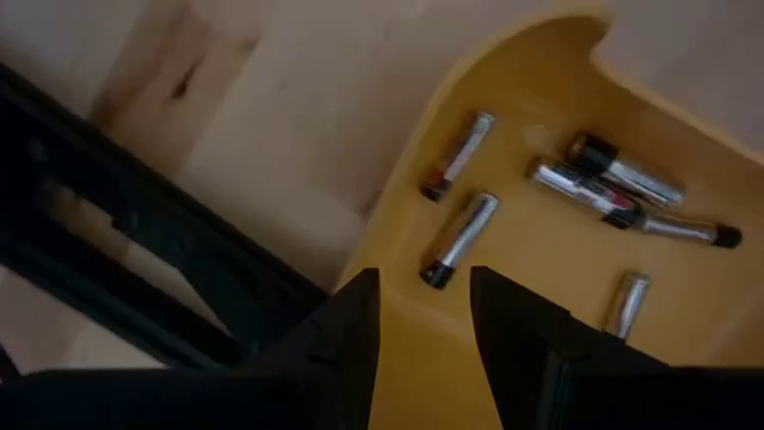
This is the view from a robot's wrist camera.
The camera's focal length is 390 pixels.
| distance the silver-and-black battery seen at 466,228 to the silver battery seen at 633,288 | 8.6 cm |
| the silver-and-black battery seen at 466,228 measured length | 5.0 cm |
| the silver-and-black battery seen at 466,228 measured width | 1.4 cm |
